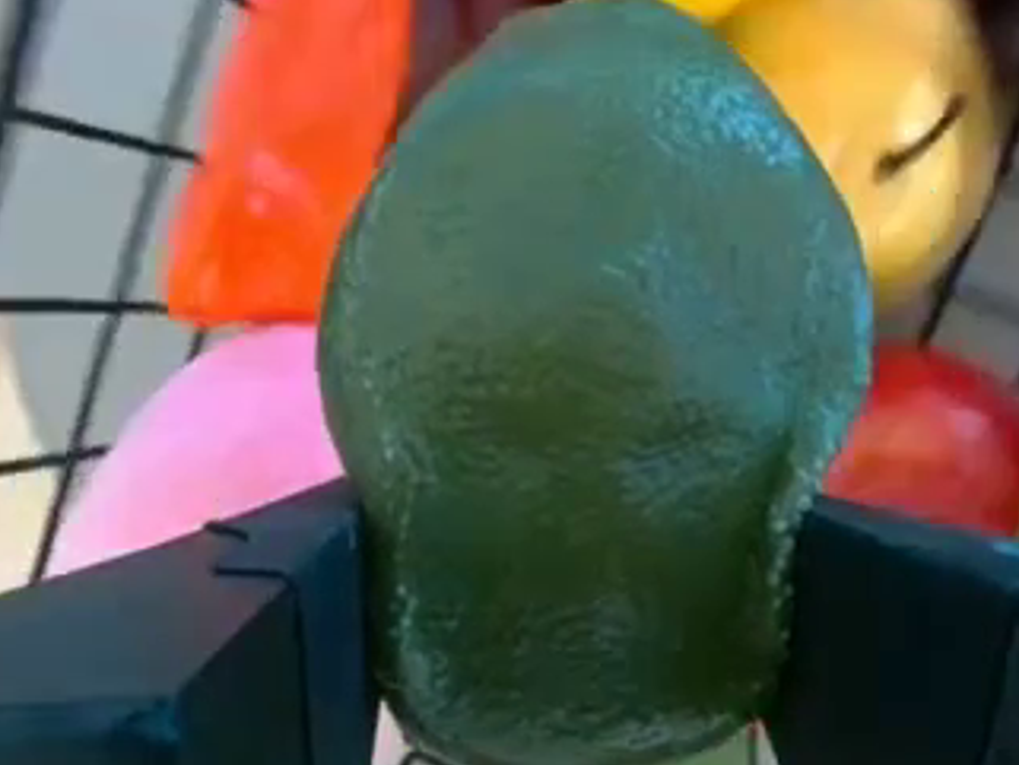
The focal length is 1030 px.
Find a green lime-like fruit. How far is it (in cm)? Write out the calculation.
Location: (595, 325)
Edge pixels: (323, 325), (821, 478)
Span in the image = sqrt((821 - 323)^2 + (478 - 325)^2) = 521 px
Real span: about 4.6 cm
Distance from the camera = focal length * real span / span in the image = 1030 * 4.6 / 521 = 9.1 cm
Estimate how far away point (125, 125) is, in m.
0.270
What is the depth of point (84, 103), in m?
0.271
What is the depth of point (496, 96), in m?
0.089
